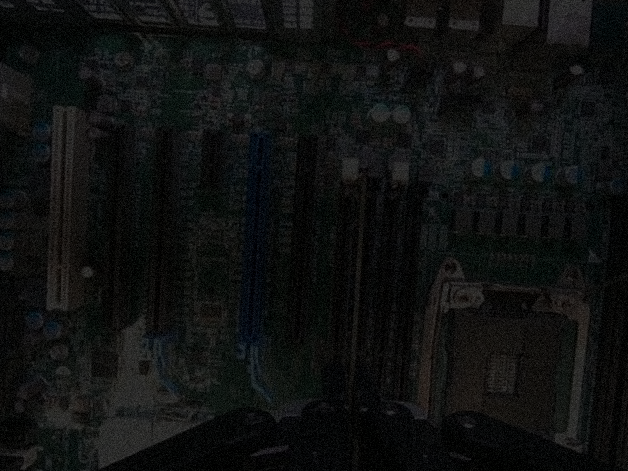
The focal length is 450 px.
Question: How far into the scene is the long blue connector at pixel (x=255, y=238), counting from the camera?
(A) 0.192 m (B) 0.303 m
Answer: (A) 0.192 m

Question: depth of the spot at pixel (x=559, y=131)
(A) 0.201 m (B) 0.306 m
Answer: (A) 0.201 m

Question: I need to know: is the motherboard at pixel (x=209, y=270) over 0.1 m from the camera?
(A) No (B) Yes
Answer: (B) Yes

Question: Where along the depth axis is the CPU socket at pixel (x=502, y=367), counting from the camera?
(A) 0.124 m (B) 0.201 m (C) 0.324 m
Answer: (B) 0.201 m

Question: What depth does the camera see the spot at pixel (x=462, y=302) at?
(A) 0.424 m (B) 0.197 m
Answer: (B) 0.197 m

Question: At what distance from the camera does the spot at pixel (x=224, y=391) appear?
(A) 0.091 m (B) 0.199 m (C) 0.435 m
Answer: (B) 0.199 m

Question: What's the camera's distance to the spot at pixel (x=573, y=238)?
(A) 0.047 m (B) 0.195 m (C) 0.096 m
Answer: (B) 0.195 m

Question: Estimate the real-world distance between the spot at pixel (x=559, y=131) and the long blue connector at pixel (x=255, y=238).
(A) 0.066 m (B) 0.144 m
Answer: (B) 0.144 m

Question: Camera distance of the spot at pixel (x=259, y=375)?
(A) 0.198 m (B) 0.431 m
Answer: (A) 0.198 m

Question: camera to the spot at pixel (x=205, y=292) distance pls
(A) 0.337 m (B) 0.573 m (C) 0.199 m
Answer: (C) 0.199 m

